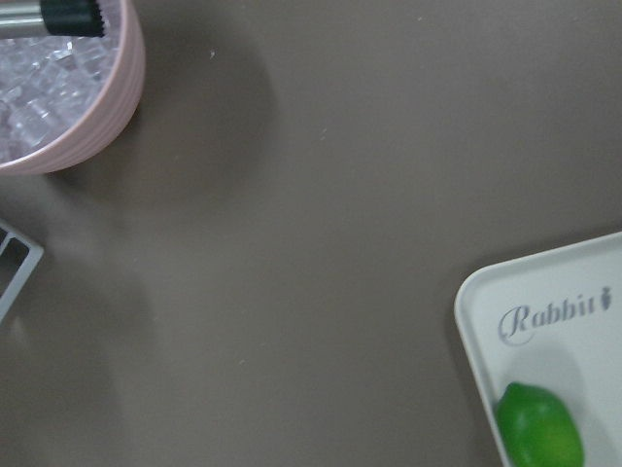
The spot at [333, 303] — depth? 35.4 cm
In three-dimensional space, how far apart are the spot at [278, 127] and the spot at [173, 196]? 10.4 cm
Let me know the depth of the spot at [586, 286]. 33.7 cm
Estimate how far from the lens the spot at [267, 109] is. 38.0 cm
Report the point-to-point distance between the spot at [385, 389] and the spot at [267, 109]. 24.4 cm
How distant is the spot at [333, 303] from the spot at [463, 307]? 9.7 cm
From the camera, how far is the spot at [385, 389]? 34.2 cm
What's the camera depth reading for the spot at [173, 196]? 37.8 cm
